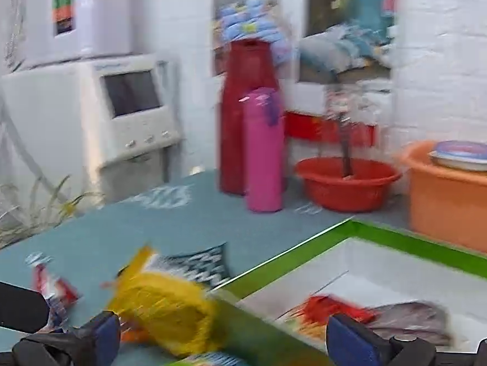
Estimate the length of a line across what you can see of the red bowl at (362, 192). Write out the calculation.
Actual size ~ 14.2 cm
Opposite edges: (304, 182), (389, 188)
Size in pixels = sqrt((389 - 304)**2 + (188 - 182)**2) = 85 px
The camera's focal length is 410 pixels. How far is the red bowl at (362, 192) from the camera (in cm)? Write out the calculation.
Depth = focal length * actual size / size in pixels = 410 * 14.2 / 85 = 68.5 cm
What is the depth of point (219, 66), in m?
0.85
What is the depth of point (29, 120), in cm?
92.3
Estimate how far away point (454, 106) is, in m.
0.63
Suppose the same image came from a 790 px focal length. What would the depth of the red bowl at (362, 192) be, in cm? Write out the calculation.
Depth = focal length * actual size / size in pixels = 790 * 14.2 / 85 = 132.0 cm
